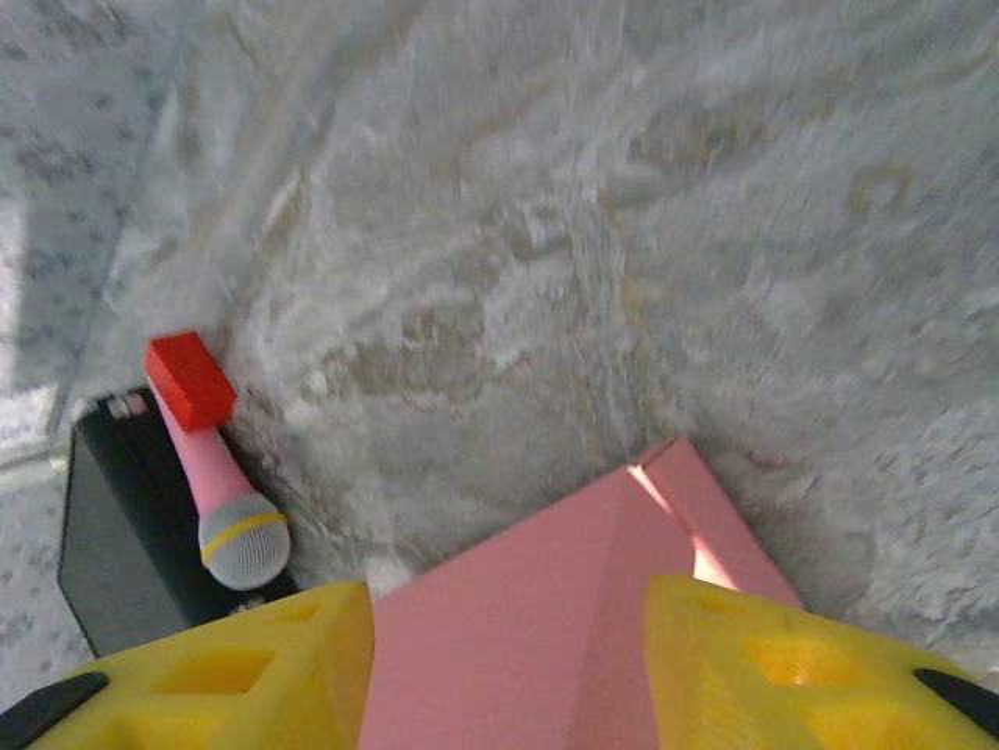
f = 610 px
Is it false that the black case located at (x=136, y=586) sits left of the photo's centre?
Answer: no
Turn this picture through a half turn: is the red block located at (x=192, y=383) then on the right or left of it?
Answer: right
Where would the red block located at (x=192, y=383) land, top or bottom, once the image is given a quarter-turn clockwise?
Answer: top
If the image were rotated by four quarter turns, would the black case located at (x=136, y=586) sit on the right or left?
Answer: left
